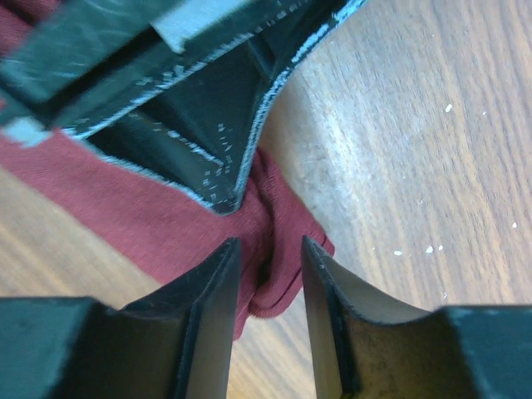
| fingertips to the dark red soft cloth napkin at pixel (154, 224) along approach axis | 1.8 centimeters |
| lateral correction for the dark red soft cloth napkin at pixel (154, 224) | left 6.0 centimeters |
